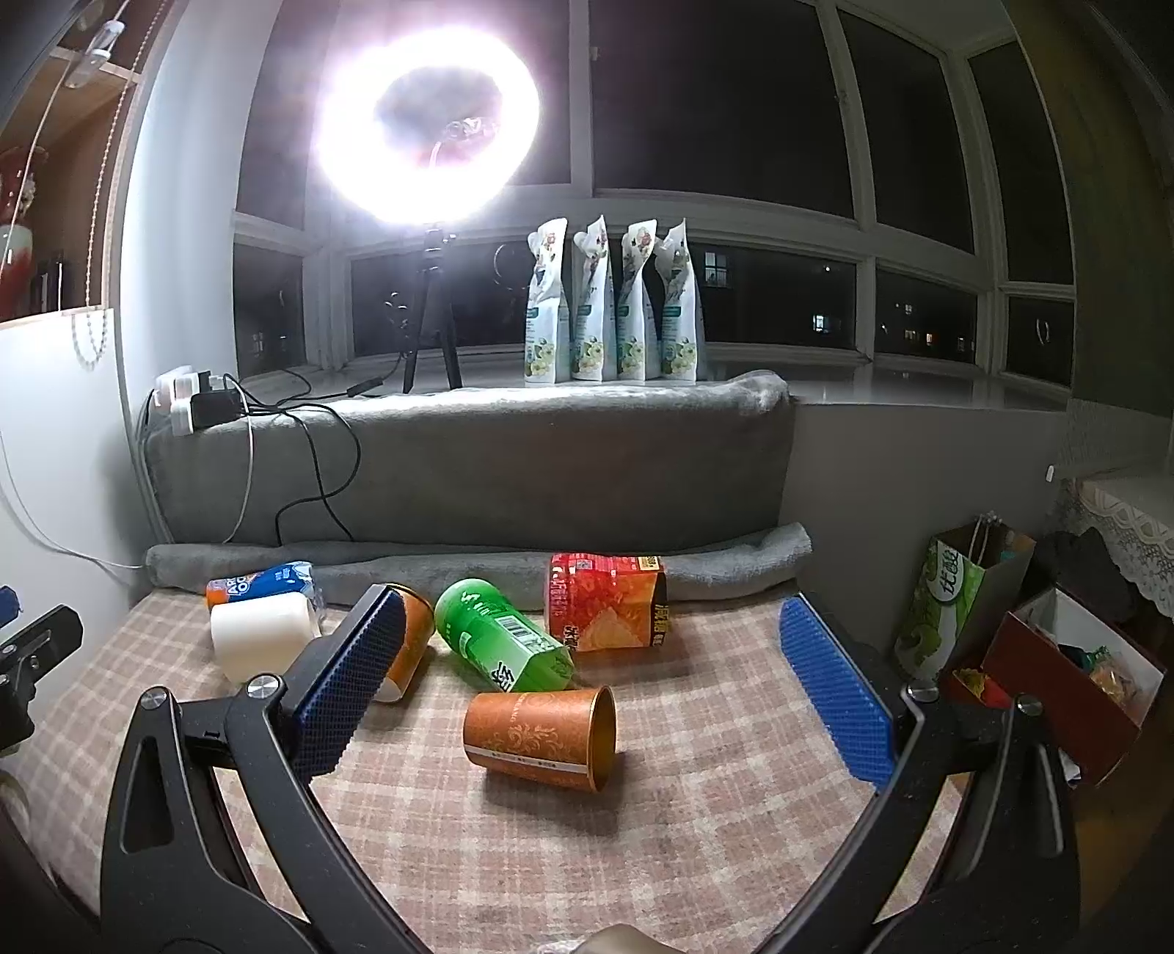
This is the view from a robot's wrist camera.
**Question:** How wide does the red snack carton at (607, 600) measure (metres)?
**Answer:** Around 0.096 m, I'd say.

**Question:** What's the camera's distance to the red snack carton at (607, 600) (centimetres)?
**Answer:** About 34.0 cm.

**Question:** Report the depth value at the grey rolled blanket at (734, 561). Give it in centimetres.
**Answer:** Maybe 42.8 cm.

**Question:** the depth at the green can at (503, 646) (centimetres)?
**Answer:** That's 30.2 cm.

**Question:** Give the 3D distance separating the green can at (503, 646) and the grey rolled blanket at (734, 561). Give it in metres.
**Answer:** Just about 0.244 m.

